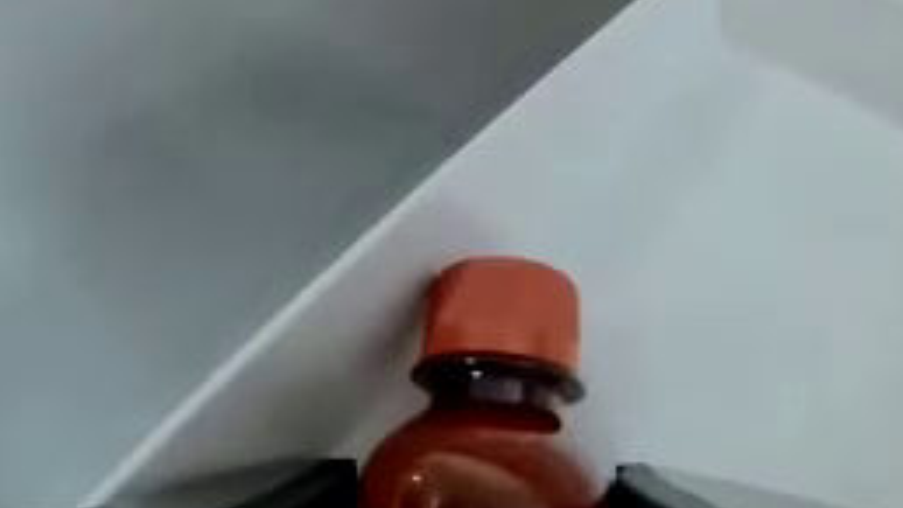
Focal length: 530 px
the red cap at pixel (484, 303), width
Answer in millimetres.
Somewhere near 17 mm.
What depth does the camera see the red cap at pixel (484, 303) at? Answer in millimetres.
87 mm from the camera.
Determine the length of the red cap at pixel (484, 303). Answer in millimetres.
About 26 mm, I think.
